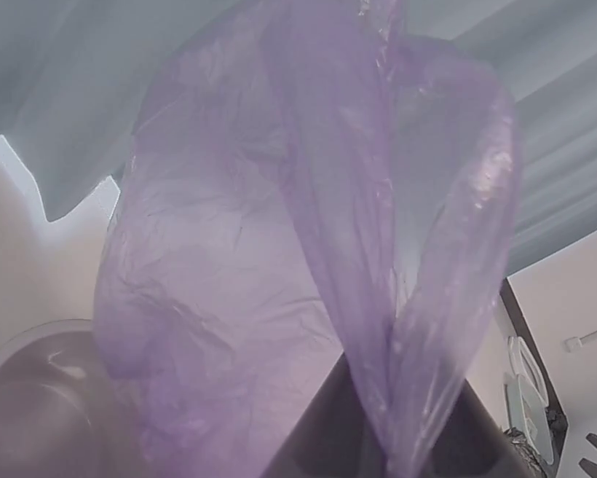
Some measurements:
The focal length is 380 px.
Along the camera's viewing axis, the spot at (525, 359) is 177.5 cm out.
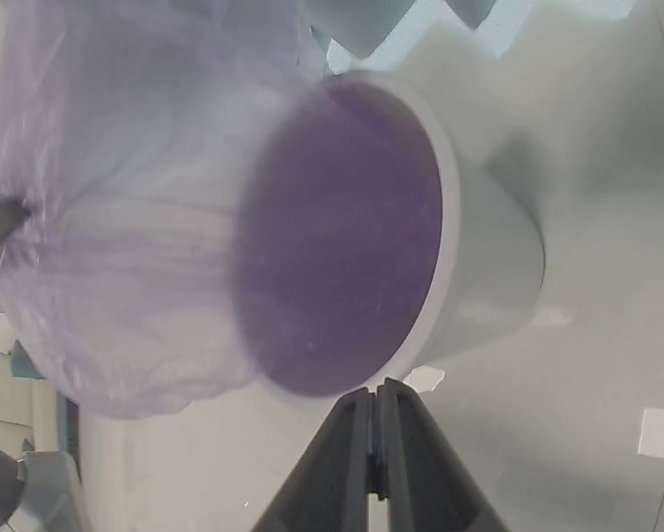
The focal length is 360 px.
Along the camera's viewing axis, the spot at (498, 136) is 38.3 cm out.
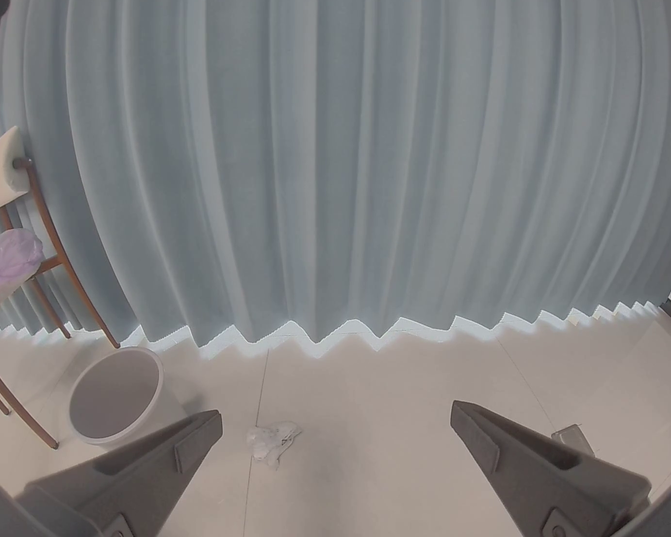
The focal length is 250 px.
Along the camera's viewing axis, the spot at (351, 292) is 73.0 cm out.
